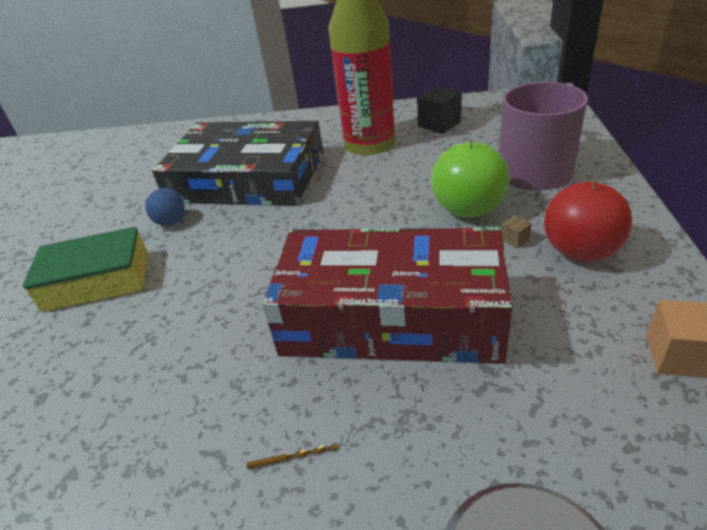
Question: Estimate the camera's range to the cube at pixel 439,109. Answer in centimetres.
Answer: 68.5 centimeters

Question: How far apart, point to point, are pixel 173,176 and the box at pixel 242,162 in centimetres?
Answer: 8.5 centimeters

Question: Range to the sponge at pixel 86,269 in centimetres?
Answer: 49.6 centimeters

Question: Calculate the distance from pixel 248,137 to pixel 318,338. Answer in centimetres.
Answer: 33.9 centimeters

Question: Depth to the box at pixel 242,162, please. Answer in centimetres.
Answer: 60.4 centimeters

Question: Need to know if pixel 567,525 is further from the camera than pixel 248,137.
Answer: no

Question: hey which is further back, pixel 324,147 or pixel 318,338
Answer: pixel 324,147

